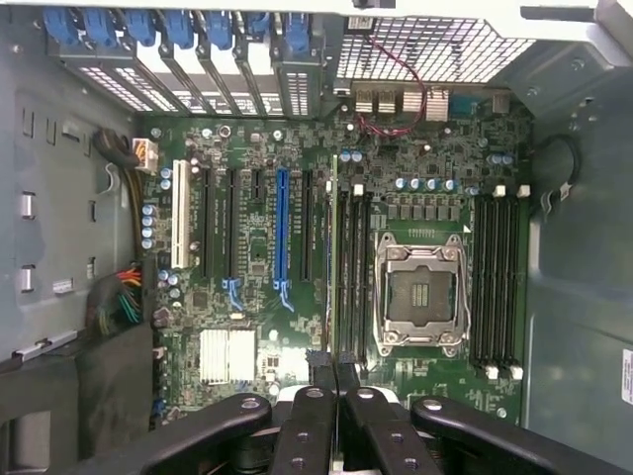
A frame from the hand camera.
Tell me the distance between the camera and pixel <572, 224>. (in cm) -> 27.7 centimeters.
Using depth, how far is pixel <268, 251> from pixel <326, 258> in cm? -> 4.8 centimeters.
Depth estimate for pixel <114, 69>, please. (in cm) -> 22.8 centimeters.
